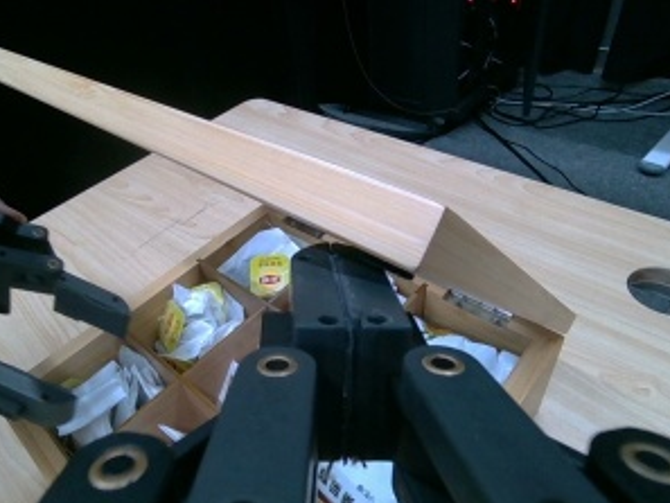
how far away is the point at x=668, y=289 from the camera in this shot 16.0 inches
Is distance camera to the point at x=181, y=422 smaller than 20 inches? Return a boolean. True
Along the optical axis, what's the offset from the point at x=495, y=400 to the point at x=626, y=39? 75.4 inches
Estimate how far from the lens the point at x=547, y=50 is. 84.9 inches
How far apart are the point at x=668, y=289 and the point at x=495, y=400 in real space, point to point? 16.5 inches
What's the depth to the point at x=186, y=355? 11.8 inches
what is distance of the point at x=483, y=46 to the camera 72.0 inches
